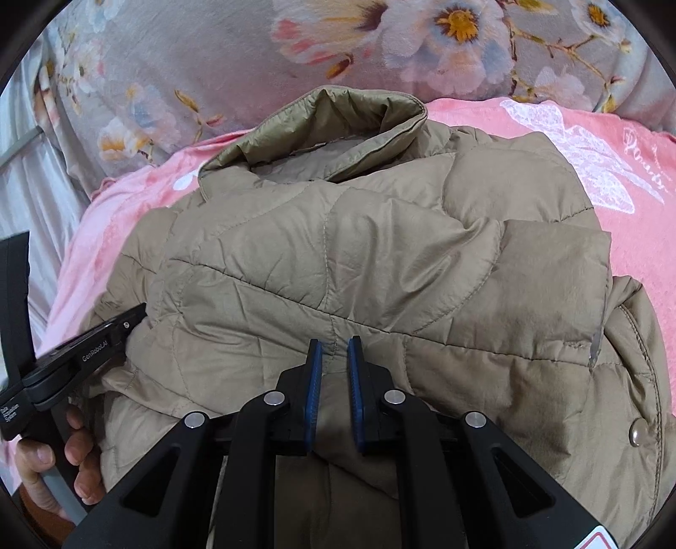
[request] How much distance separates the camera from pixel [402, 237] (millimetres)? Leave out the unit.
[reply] 116
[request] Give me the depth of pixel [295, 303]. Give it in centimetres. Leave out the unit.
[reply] 12
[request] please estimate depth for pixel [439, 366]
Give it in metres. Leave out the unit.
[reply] 0.09
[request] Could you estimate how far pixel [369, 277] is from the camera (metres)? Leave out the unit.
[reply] 0.12
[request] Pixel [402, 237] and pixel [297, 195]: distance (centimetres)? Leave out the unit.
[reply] 7
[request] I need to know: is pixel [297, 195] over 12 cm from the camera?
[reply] yes
